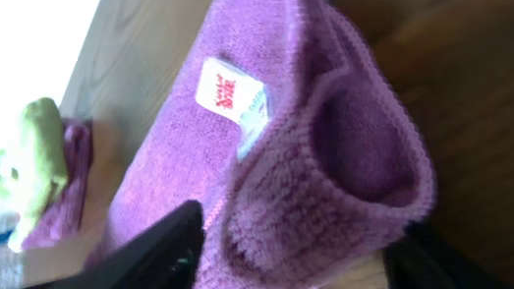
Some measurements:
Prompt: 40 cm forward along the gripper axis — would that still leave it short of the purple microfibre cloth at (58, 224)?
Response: Nope.

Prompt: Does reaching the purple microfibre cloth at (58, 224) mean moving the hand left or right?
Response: In this image, the purple microfibre cloth at (58, 224) sits on the gripper's left.

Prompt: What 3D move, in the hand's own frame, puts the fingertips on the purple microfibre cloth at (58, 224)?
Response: In the end effector's own frame, reaching the purple microfibre cloth at (58, 224) takes a move of 27.2 cm to the left, 19.8 cm down and 20.1 cm forward.

